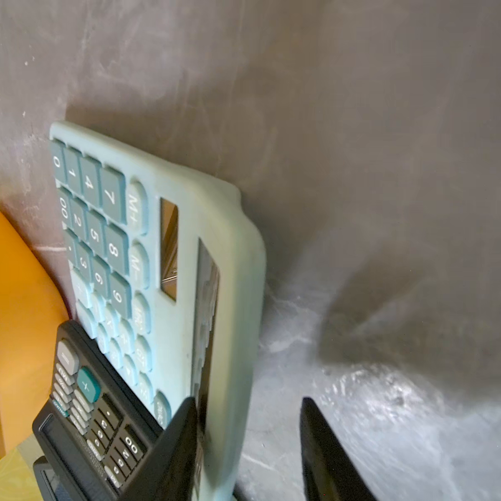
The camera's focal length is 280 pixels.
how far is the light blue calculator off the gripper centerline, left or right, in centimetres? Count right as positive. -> -2.8
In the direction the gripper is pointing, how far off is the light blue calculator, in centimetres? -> 2.8
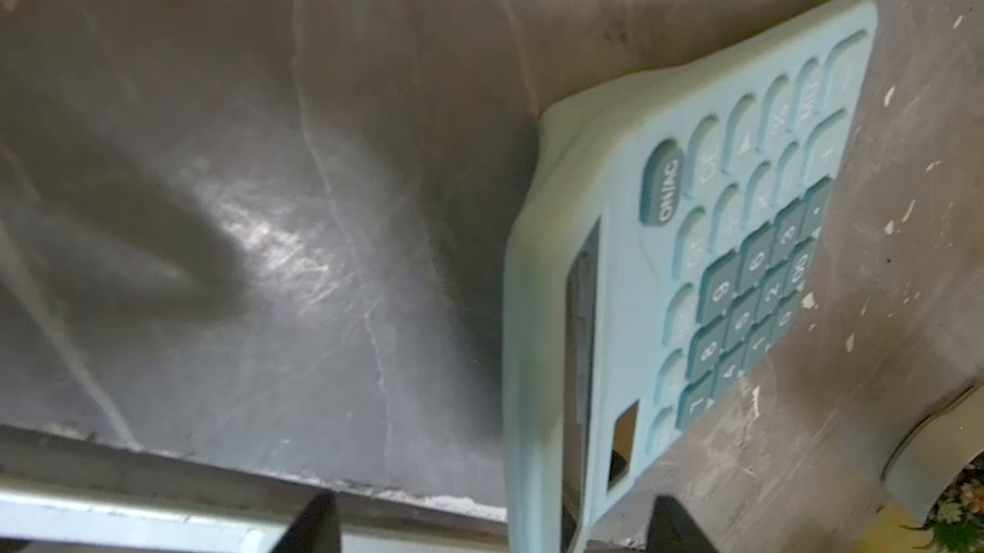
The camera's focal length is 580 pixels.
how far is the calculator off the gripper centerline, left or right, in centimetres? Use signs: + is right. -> 4.0
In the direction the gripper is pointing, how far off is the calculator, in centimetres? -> 5.0
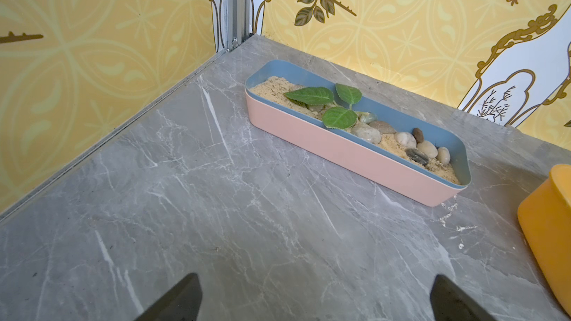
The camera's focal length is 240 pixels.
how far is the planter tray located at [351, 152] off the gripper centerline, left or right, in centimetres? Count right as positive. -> 4.2
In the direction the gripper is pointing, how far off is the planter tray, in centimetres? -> 16.6
